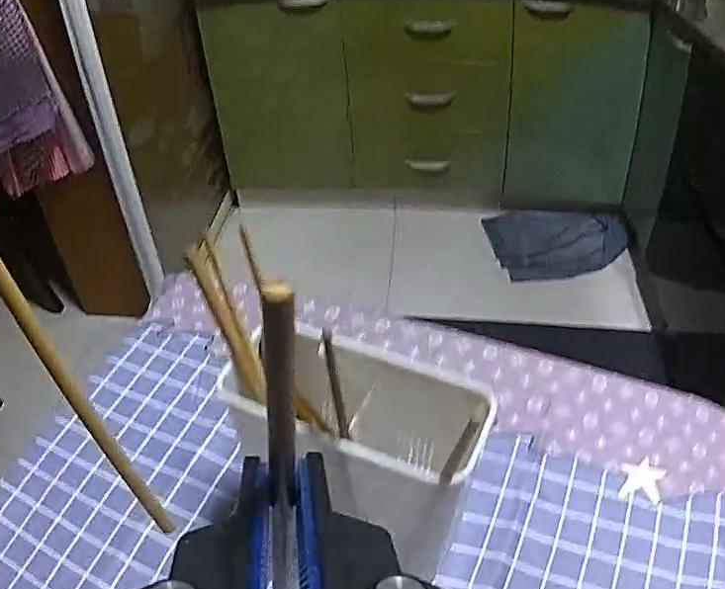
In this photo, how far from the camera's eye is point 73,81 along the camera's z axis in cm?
114.3

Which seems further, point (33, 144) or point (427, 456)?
point (33, 144)

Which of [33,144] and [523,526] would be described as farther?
[33,144]

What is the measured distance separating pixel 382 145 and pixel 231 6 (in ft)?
1.989

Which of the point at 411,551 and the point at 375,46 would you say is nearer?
the point at 411,551

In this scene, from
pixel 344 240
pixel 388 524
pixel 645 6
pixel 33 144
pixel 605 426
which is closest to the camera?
pixel 388 524

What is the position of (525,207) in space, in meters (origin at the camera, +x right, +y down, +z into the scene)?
(0.532, -0.284, 1.914)

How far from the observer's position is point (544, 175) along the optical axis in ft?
5.961

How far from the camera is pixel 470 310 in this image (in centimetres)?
164.2

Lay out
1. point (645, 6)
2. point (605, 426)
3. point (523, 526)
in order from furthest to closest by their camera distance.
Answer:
1. point (645, 6)
2. point (605, 426)
3. point (523, 526)

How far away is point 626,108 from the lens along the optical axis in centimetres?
160.9

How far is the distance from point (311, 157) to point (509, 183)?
0.625 metres

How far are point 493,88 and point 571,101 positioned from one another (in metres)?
0.234

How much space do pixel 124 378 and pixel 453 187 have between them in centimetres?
150.6

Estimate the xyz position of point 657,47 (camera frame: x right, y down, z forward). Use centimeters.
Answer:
(80.5, -65.6, 139.7)

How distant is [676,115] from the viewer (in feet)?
4.402

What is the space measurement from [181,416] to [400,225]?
1.492 meters

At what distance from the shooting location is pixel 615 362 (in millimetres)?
1473

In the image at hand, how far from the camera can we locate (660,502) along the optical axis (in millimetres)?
420

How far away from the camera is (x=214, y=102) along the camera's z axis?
5.935ft

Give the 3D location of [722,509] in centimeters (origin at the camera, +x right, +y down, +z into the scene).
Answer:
(29.6, 16.3, 40.6)

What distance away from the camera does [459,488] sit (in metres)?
0.282

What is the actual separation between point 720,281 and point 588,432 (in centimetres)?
90.4
